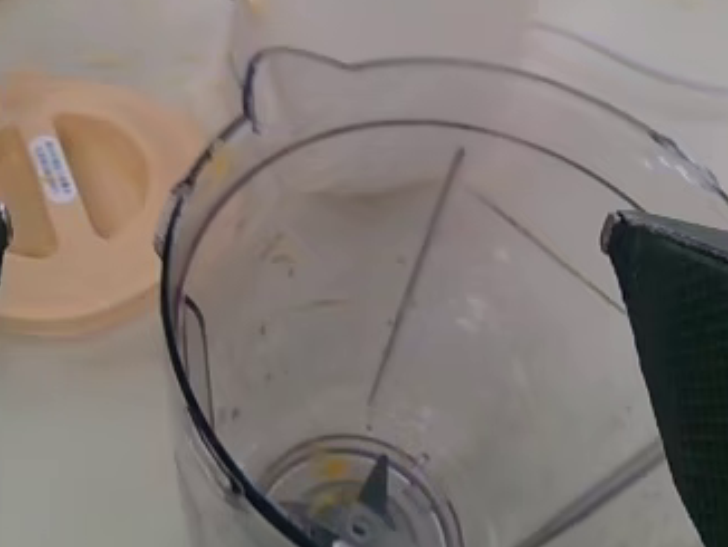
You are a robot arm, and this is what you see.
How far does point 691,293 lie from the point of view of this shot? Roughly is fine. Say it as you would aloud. Nine centimetres
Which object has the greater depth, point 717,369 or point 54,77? Point 54,77
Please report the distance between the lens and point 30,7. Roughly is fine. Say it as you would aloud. Forty-four centimetres
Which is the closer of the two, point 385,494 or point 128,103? Point 385,494
